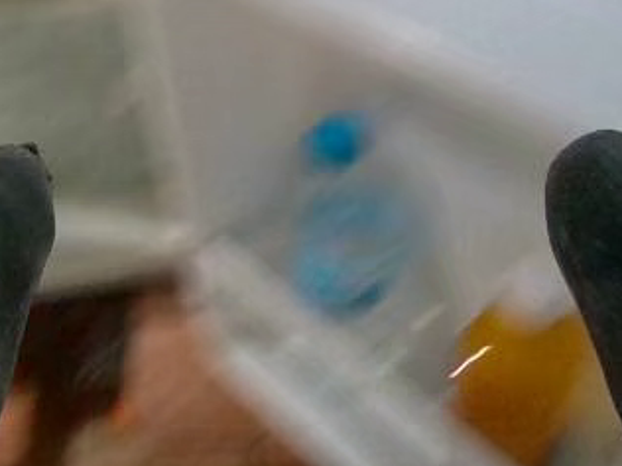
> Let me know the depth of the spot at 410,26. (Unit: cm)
About 29.1 cm.
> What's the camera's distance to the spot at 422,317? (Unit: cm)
About 49.1 cm.
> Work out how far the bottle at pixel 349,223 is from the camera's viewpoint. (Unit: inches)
About 17.9 in.
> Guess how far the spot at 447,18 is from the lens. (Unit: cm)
About 29.2 cm.
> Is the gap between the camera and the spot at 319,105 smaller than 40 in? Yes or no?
Yes.
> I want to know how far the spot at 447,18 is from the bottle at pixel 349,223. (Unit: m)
About 0.181 m.
